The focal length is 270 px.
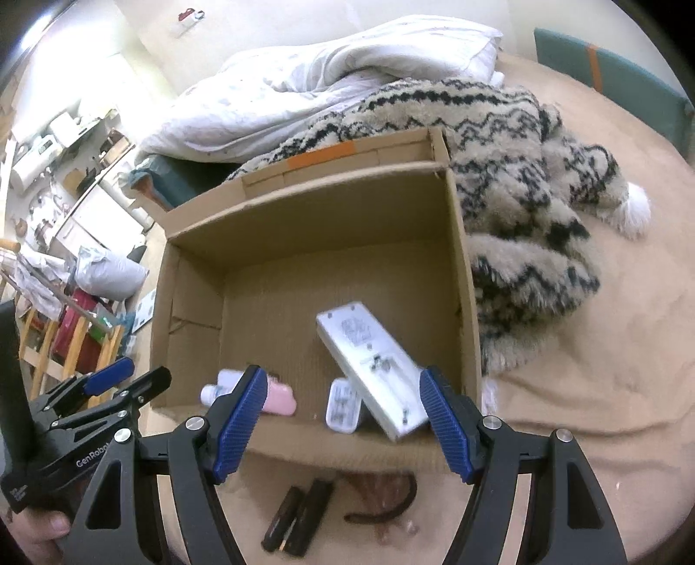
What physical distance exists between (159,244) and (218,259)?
2.13 m

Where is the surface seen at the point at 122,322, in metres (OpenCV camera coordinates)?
(-1.421, 0.132, 1.263)

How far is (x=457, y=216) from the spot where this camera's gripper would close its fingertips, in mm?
109

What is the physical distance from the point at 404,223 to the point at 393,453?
18.2 centimetres

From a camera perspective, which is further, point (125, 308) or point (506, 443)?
point (125, 308)

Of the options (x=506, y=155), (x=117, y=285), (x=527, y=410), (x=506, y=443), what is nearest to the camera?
(x=506, y=443)

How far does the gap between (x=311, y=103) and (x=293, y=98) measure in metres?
0.06

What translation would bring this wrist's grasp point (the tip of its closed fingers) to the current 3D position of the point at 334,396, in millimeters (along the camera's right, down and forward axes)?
(-10, 39, 76)

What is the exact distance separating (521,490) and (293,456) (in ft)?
0.61

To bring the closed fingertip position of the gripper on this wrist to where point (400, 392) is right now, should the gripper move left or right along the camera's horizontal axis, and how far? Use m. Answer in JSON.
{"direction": "right", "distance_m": 0.038}

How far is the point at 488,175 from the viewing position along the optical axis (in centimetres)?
21.9

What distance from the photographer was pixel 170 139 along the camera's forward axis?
1.291 ft

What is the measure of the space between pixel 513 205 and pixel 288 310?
0.25 meters

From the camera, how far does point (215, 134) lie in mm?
421

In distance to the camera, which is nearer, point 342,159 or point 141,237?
point 342,159

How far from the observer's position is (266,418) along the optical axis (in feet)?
0.79

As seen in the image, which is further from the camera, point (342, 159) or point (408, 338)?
point (342, 159)

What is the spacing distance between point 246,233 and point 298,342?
122 millimetres

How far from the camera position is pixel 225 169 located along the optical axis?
61.8 cm

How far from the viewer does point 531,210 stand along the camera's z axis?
18.8 centimetres

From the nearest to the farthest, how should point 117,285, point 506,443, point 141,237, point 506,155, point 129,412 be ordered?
point 506,443, point 129,412, point 506,155, point 117,285, point 141,237

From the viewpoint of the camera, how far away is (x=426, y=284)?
24.1 cm

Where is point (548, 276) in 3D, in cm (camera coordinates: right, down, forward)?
(15.8, -2.0, 16.3)

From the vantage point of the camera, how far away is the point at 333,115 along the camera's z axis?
37.3 centimetres

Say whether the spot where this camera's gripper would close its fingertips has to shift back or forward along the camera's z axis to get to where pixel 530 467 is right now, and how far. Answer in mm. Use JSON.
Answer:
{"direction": "back", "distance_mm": 71}

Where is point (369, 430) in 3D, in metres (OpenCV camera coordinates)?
(0.020, 0.105, 0.200)

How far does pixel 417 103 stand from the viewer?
0.30 meters
